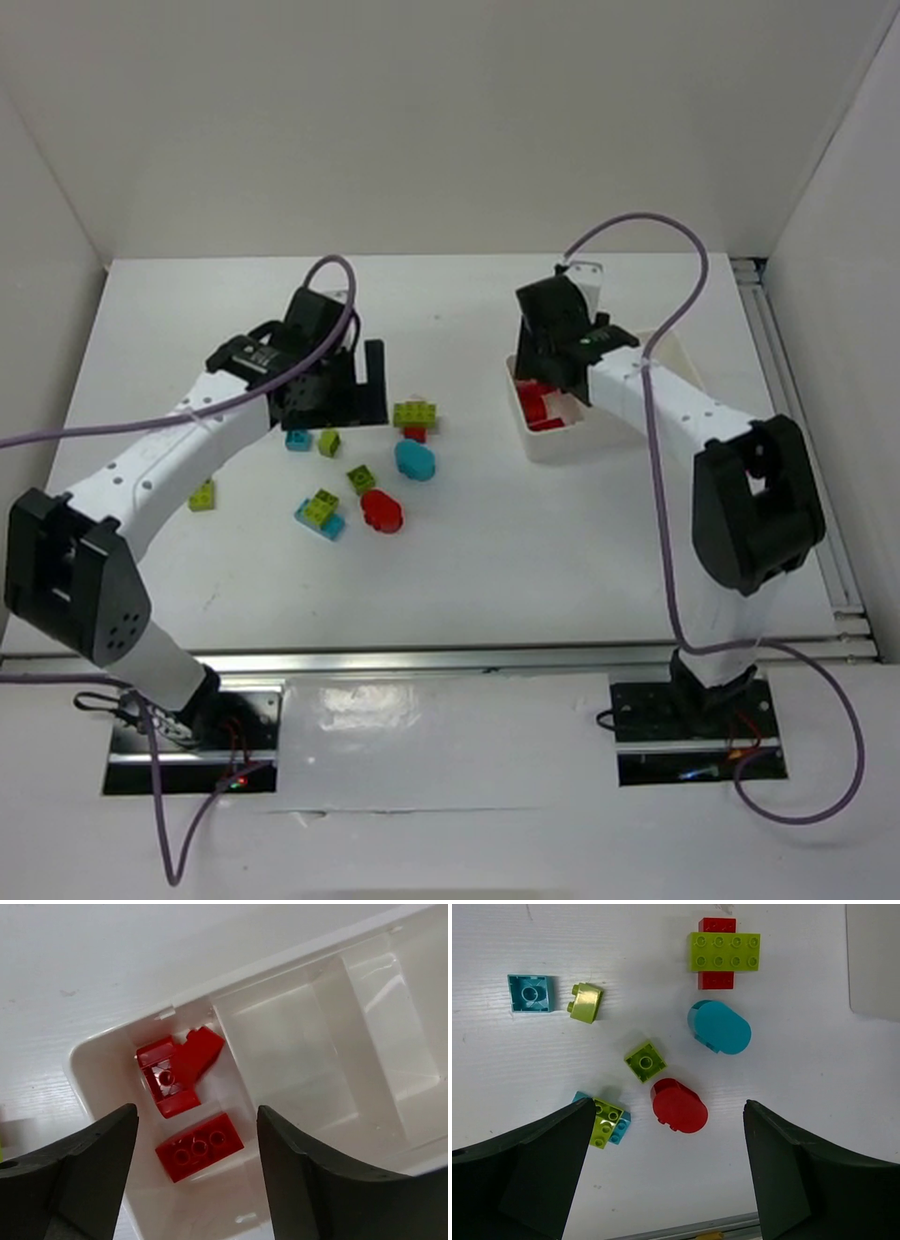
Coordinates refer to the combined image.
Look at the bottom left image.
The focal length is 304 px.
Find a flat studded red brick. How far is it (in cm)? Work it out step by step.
Location: (201, 1147)
Edge pixels: (162, 1166), (235, 1128)
Span in pixels = sqrt((235 - 162)^2 + (1166 - 1128)^2) = 82 px
Actual span: about 6.4 cm
Distance from the camera = focal length * actual span / span in pixels = 304 * 6.4 / 82 = 23.7 cm
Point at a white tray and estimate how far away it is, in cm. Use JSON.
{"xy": [294, 1037], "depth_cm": 25.5}
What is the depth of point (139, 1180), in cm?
19.4
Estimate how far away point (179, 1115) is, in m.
0.257
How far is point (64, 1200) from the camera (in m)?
0.076
